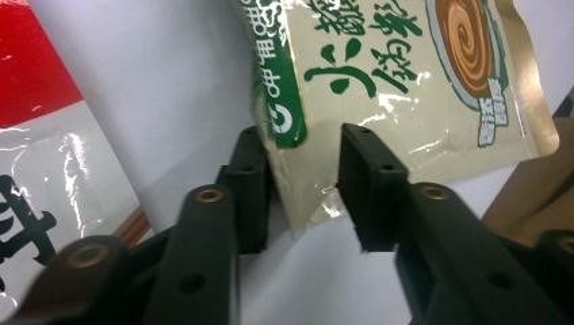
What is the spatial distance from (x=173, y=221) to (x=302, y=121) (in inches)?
2.20

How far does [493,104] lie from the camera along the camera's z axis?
0.458 feet

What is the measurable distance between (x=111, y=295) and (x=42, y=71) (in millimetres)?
67

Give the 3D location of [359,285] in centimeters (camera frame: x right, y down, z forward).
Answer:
(2.9, 4.8, 11.4)

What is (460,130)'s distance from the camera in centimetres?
13.1

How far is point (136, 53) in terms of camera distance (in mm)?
99

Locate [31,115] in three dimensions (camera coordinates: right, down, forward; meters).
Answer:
(-0.070, -0.013, 0.080)

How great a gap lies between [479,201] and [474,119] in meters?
0.040

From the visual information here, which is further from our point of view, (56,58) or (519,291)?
(56,58)

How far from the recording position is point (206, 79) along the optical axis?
0.346 ft

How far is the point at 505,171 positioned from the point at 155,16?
174 millimetres

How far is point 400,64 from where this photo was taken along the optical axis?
0.395 ft

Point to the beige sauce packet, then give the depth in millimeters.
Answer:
[400, 87], 119 millimeters

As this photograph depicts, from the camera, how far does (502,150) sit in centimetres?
14.4

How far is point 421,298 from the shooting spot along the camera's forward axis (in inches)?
2.53

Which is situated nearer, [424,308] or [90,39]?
[424,308]

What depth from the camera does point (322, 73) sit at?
111 mm
